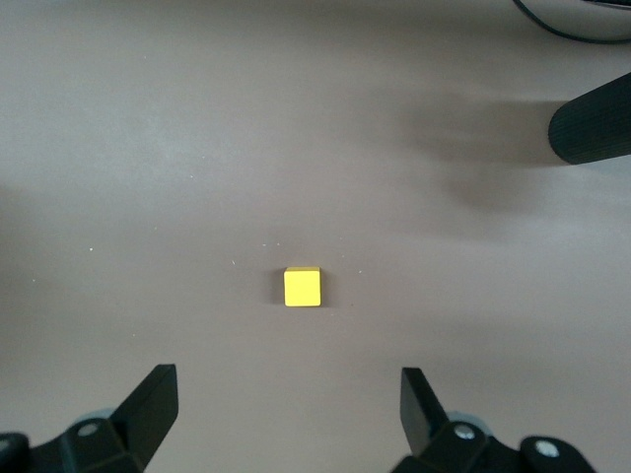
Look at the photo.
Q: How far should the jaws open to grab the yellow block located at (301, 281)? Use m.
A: Approx. 0.048 m.
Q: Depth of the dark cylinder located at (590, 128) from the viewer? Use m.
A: Approx. 0.468 m.
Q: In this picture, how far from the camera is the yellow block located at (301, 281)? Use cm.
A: Approx. 53.7 cm.
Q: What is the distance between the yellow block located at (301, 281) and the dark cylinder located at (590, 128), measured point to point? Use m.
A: Approx. 0.417 m.
